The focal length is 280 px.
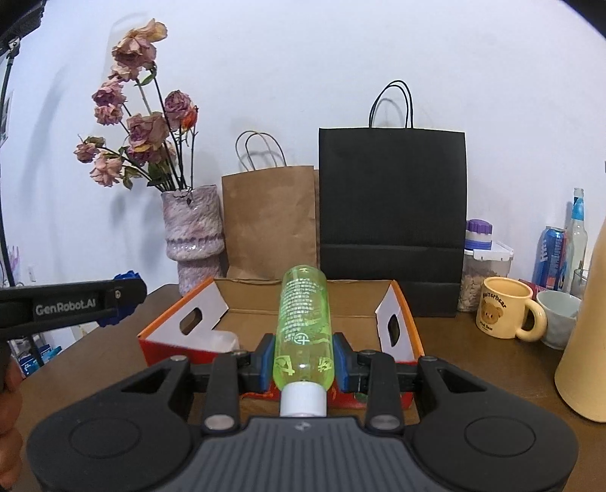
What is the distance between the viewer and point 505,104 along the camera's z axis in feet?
1.35

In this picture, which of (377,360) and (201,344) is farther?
(201,344)

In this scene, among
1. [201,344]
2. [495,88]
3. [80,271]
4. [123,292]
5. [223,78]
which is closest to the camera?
[123,292]

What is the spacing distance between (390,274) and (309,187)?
22.3cm

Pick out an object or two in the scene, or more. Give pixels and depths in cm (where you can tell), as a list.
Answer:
- clear green plastic bottle (303, 322)
- tan cylinder (585, 341)
- grey cup (559, 318)
- yellow bear mug (508, 312): 36.2 cm

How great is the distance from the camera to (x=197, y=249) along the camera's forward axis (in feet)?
1.80

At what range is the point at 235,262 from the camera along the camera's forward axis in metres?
0.61

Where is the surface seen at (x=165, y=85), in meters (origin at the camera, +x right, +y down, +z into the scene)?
(-0.370, -0.500, 0.558)

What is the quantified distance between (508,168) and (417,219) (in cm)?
28.9

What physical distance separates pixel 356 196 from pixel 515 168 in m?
0.39

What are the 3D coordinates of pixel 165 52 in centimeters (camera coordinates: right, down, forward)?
(-38.4, -61.1, 52.3)

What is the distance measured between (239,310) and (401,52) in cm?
63.8

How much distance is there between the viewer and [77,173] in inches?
28.27

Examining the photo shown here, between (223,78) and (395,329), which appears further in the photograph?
(223,78)

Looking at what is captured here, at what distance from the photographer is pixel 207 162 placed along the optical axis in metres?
0.61

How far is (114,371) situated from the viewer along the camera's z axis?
340mm

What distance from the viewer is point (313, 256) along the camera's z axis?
54.5 centimetres

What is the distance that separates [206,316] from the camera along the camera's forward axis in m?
0.46
